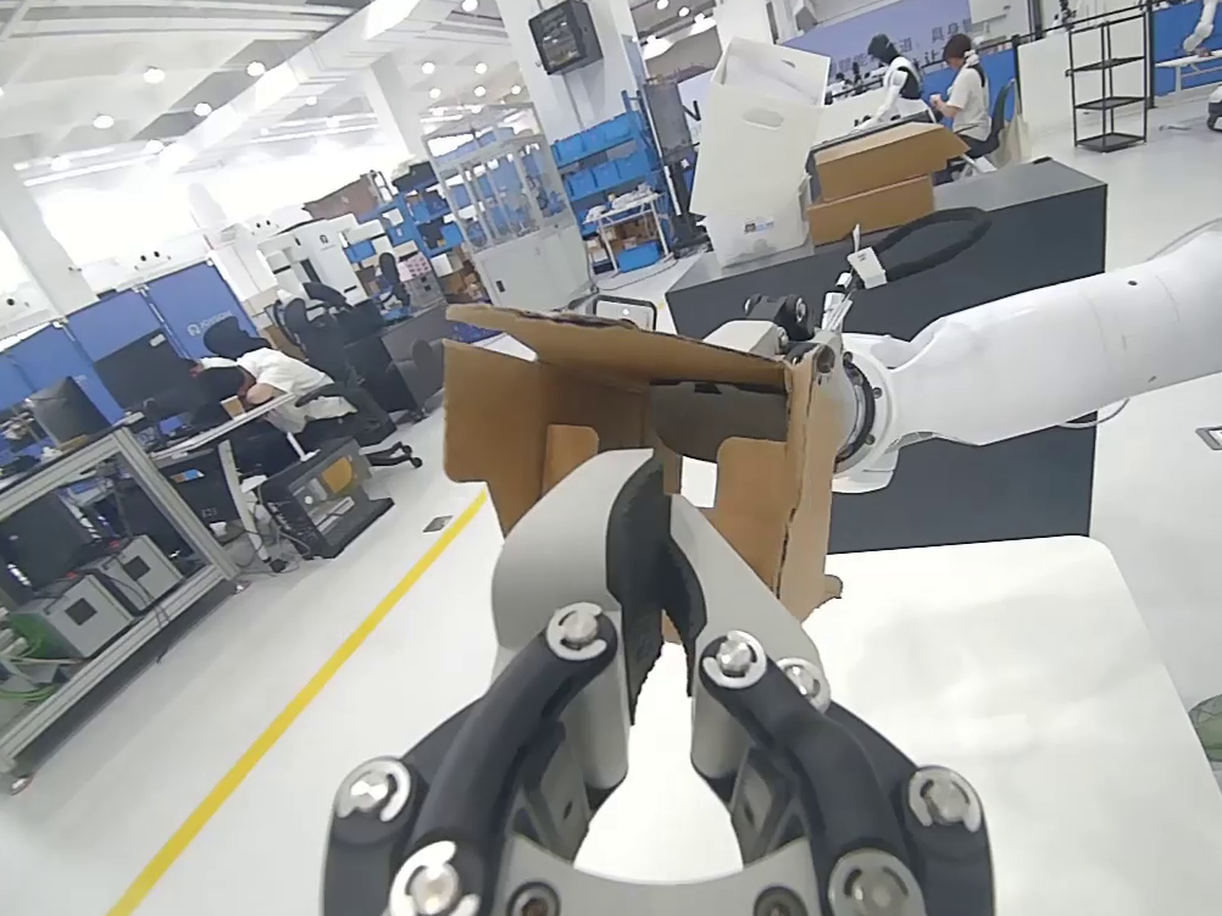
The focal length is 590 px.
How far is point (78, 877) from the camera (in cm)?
151.9
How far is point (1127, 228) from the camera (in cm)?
316.2
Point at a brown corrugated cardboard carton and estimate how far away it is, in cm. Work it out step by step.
Position in the image: (878, 210)
Endpoints: (810, 227), (933, 194)
Size in pixels = √((933 - 810)² + (227 - 194)²) = 127 px
True size ≈ 21.0 cm
Distance = focal length · true size / size in pixels = 590 · 21.0 / 127 = 97.6 cm
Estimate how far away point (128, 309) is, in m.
6.229
